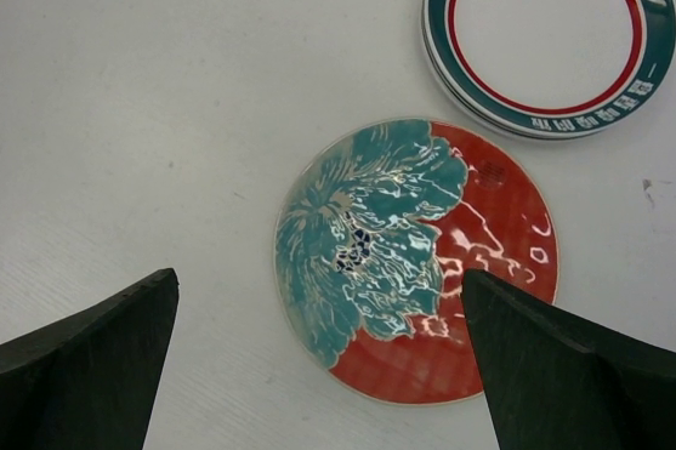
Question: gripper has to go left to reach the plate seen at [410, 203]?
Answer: No

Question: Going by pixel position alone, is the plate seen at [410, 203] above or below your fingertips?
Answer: In the picture, the plate seen at [410, 203] is above the fingertips.

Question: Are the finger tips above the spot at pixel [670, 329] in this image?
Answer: Yes.

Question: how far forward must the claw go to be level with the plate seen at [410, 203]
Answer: Around 0.169 metres forward.

